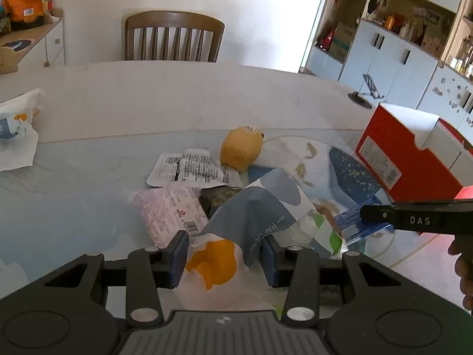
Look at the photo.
the yellow plush toy span across = 49 mm
depth reading for the yellow plush toy = 332 mm
